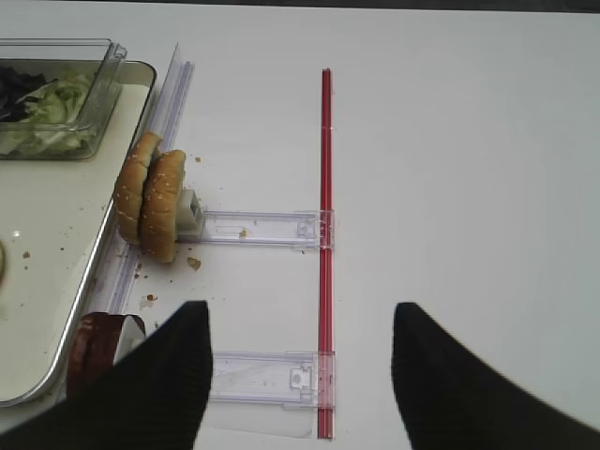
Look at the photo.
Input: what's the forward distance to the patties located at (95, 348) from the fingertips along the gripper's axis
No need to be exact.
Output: 14 cm forward.
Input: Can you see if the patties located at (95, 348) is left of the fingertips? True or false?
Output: true
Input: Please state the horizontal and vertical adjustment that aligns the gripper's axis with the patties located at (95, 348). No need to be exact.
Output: 13 cm left, 11 cm down.
